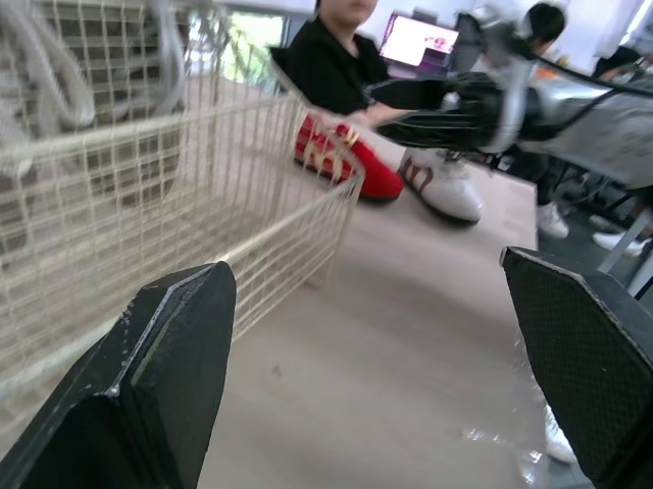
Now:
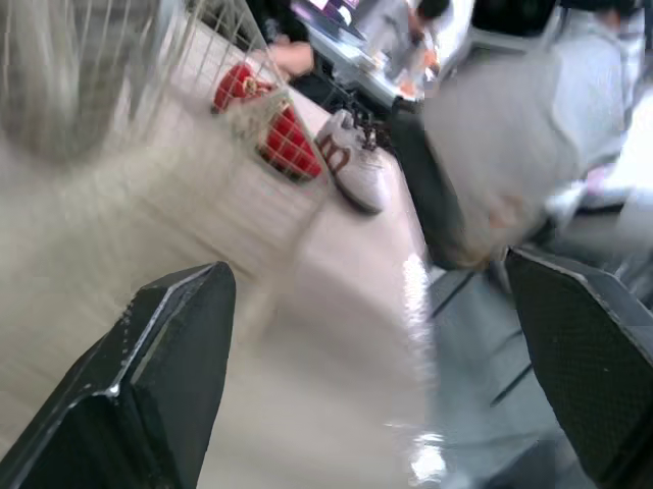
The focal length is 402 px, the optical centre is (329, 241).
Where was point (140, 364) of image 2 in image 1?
on the gripper
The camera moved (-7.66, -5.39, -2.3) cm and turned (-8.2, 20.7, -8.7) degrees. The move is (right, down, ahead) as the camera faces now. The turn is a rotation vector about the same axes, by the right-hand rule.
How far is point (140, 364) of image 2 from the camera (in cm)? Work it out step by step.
Same point in image 1: it moves with the camera, so can't triangulate
Depth by eye ≈ 5.8 cm
